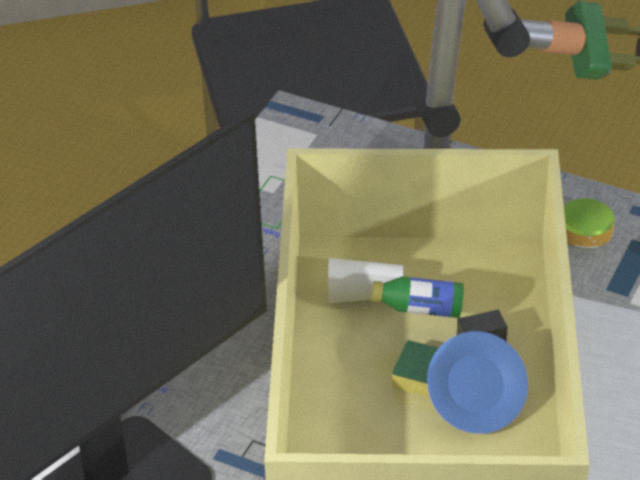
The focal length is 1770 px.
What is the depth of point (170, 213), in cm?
216.2
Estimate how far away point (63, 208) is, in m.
4.064
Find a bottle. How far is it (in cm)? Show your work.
Pixel: (420, 296)
Opposite edges: (372, 290), (462, 300)
Size in pixels = sqrt((462 - 372)^2 + (300 - 290)^2) = 91 px
True size ≈ 12.8 cm
Distance from the camera = focal length * true size / size in pixels = 1770 * 12.8 / 91 = 249.0 cm
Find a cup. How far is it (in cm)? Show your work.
Pixel: (357, 278)
Opposite edges: (328, 280), (389, 280)
Size in pixels = 389 - 328 = 61 px
True size ≈ 8.9 cm
Distance from the camera = focal length * true size / size in pixels = 1770 * 8.9 / 61 = 258.2 cm
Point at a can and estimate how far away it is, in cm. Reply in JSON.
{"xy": [588, 223], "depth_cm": 269.4}
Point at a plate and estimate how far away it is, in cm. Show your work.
Pixel: (477, 382)
Opposite edges: (477, 332), (477, 433)
Size in pixels = 433 - 332 = 101 px
True size ≈ 14.0 cm
Distance from the camera = focal length * true size / size in pixels = 1770 * 14.0 / 101 = 245.3 cm
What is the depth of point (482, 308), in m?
2.612
